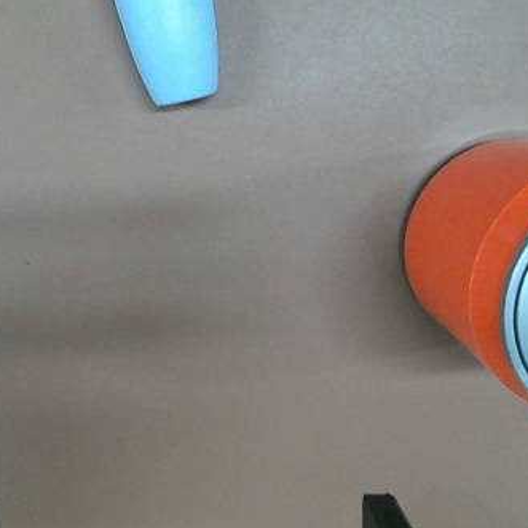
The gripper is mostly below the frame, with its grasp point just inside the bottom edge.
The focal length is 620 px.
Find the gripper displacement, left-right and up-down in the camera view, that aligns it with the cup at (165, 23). Move the gripper 1.2 inches left and 8.5 inches up.
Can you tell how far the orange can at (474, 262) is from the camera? The camera is 15.7 inches from the orange can at (474, 262).
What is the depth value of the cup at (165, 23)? Looks like 18.2 inches.
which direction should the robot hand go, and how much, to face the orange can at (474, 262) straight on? I'd say 6.9 inches right and 1.7 inches up.
